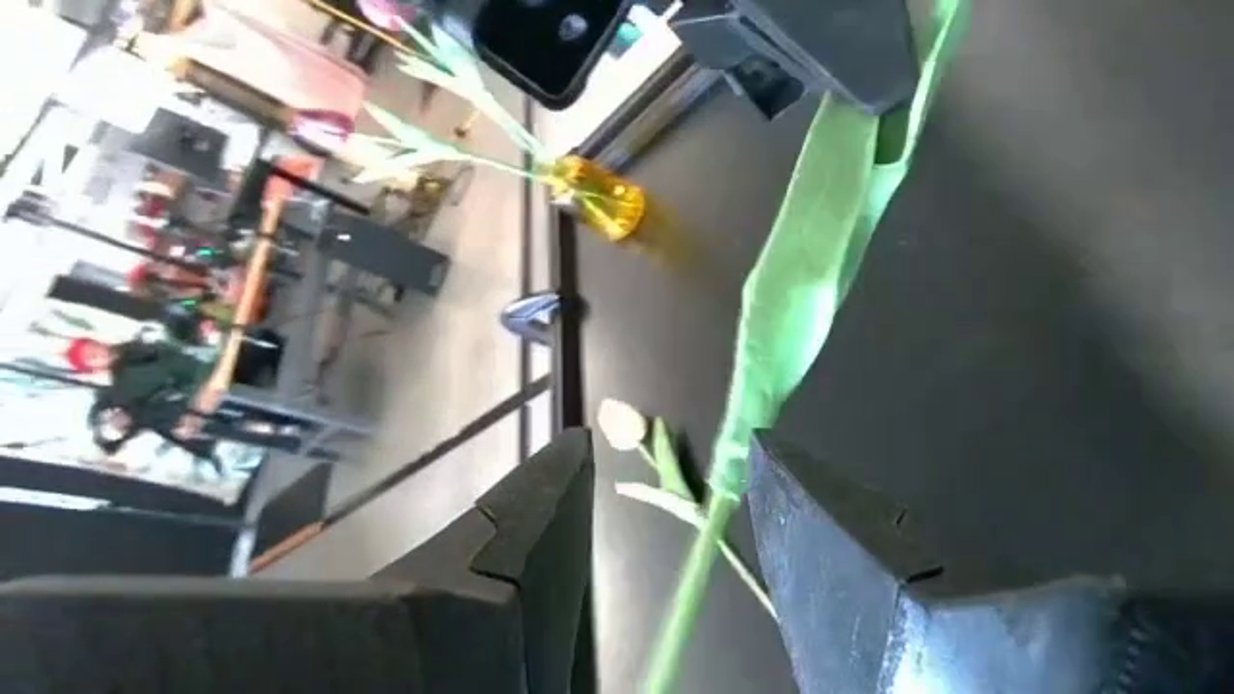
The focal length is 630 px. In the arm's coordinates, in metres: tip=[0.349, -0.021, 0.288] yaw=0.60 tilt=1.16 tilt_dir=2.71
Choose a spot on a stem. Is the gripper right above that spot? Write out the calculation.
Stem: at (774, 367)
Going straight down, the gripper lands at: (1154, 624)
Gap right in the image ≈ 0.011 m (measured in the arm's xy plane; from this camera angle, the point appears left of the landing spot)
Gap up in the image ≈ 0.020 m
Image right, in the arm's axes = (cos(yaw), sin(yaw)) = (cos(0.60), sin(0.60)) = (0.825, 0.565)
Image up, in the arm's axes = (-sin(yaw), cos(yaw)) = (-0.565, 0.825)
Move = gap right × image right + gap up × image up = 0.011 × (0.825, 0.565) + 0.020 × (-0.565, 0.825) = (-0.002, 0.023) m
New position = tip + move = (0.349, -0.021) + (-0.002, 0.023) = (0.347, 0.002) m
Distance to move = √((-0.002)² + 0.023²) = 0.023 m
Lined up (within 0.02 m)? 0.023 ≥ 0.02, so no
